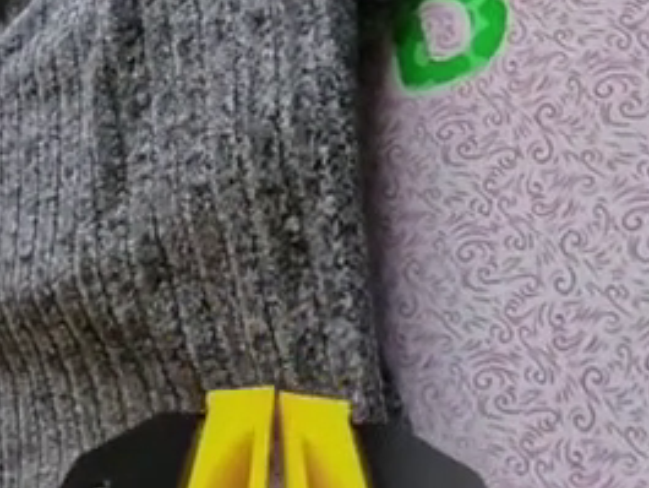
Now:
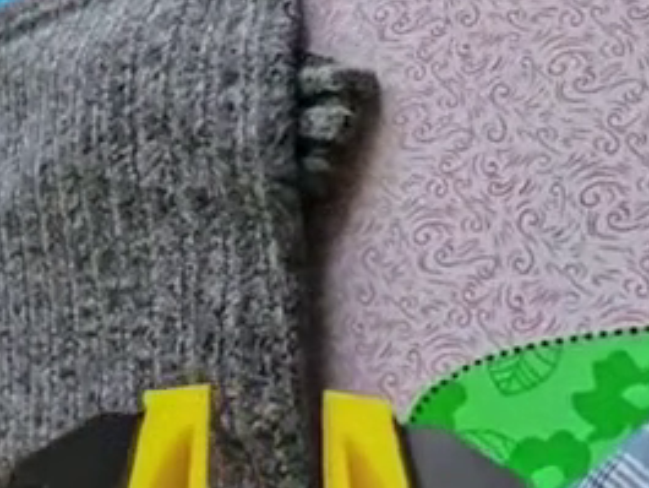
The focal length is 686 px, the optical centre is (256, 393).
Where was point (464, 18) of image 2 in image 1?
[535, 152]
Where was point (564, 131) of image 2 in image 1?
[635, 291]
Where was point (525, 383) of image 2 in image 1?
out of view
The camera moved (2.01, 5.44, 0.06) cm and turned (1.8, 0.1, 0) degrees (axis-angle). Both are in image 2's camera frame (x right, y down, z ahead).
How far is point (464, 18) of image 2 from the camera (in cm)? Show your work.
Same point in image 1: (535, 152)
Lens distortion: too large to triangulate
Depth ≈ 20.6 cm
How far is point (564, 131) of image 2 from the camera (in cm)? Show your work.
Same point in image 1: (635, 291)
Lens distortion: too large to triangulate
Depth ≈ 18.7 cm
